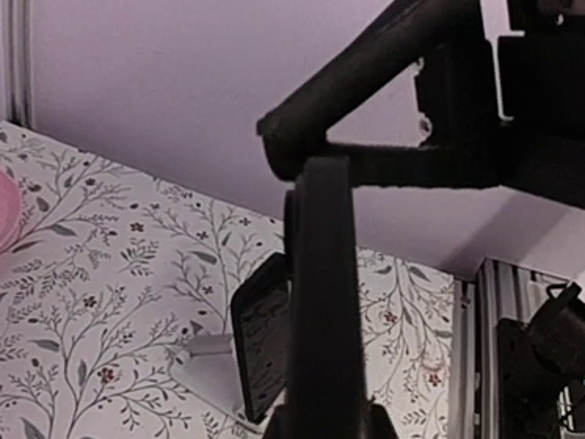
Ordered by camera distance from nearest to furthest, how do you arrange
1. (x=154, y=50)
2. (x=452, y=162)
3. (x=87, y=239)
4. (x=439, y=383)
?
(x=452, y=162)
(x=439, y=383)
(x=87, y=239)
(x=154, y=50)

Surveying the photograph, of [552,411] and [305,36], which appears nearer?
[552,411]

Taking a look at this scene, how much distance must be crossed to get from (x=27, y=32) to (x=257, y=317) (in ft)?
1.87

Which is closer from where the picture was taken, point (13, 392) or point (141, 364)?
point (13, 392)

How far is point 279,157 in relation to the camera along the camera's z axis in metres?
0.12

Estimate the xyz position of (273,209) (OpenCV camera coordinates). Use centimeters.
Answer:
(-2.6, -1.4, 74.3)

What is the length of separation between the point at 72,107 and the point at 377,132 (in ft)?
1.46

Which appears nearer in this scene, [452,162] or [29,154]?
[452,162]

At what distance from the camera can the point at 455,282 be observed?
68.4 centimetres

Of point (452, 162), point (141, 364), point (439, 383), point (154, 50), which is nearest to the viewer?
point (452, 162)

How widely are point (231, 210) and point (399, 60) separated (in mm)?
566

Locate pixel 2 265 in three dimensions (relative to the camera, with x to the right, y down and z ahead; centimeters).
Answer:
(-31.4, 5.7, 52.4)

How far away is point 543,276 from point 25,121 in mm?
812

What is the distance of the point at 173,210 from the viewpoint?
0.66 m

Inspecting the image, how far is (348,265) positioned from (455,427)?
49.1 cm

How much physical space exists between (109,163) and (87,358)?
0.32m

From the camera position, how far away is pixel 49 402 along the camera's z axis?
42.5cm

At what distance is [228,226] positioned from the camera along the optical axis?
0.66 m

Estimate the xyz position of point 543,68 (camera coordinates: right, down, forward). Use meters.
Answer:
(0.071, -0.042, 0.135)

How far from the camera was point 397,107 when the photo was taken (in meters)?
0.61

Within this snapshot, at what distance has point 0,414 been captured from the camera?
0.40m

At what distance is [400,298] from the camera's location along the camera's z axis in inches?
24.44

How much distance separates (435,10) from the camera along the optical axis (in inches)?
5.13
